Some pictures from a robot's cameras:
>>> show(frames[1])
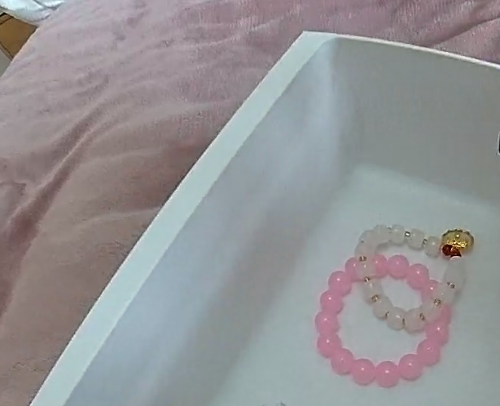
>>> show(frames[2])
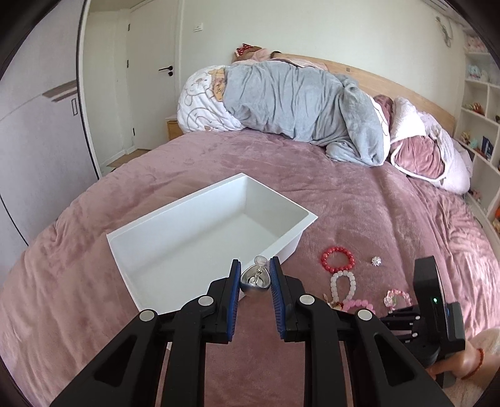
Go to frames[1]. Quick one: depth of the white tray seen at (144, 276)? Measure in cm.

16.7

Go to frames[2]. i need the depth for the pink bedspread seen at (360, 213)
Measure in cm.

44.4

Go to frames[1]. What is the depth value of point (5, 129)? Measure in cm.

45.5

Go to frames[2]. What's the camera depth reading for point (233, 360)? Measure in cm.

20.1

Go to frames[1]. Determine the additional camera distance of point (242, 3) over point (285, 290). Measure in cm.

24.3

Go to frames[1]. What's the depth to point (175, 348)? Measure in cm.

18.8

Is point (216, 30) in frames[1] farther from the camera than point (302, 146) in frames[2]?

No.

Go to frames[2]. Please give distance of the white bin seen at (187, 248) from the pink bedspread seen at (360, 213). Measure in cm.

41.9

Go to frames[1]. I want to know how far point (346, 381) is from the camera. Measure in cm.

21.3

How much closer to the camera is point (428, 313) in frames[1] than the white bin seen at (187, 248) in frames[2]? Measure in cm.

13.3

